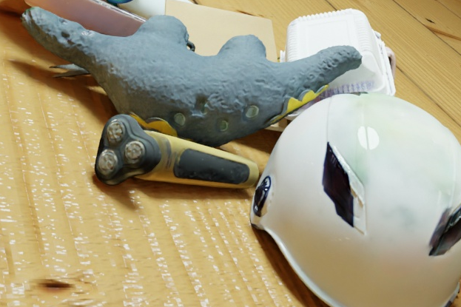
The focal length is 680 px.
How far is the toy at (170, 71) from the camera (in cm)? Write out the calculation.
Edges: (23, 11), (355, 69)
Real size across the line of sight ≈ 35.2 cm
Size in the image = √((355 - 23)² + (69 - 11)²) = 337 px
Distance = focal length × real size / size in the image = 680 × 35.2 / 337 = 71.0 cm
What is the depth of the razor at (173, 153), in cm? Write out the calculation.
Edges: (94, 165), (259, 169)
Real size across the line of sight ≈ 15.4 cm
Size in the image = √((259 - 94)² + (169 - 165)²) = 165 px
Distance = focal length × real size / size in the image = 680 × 15.4 / 165 = 63.5 cm
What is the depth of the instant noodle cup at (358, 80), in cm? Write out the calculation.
Edges: (282, 57), (394, 56)
Real size across the line of sight ≈ 13.7 cm
Size in the image = √((394 - 282)² + (57 - 56)²) = 112 px
Distance = focal length × real size / size in the image = 680 × 13.7 / 112 = 83.2 cm
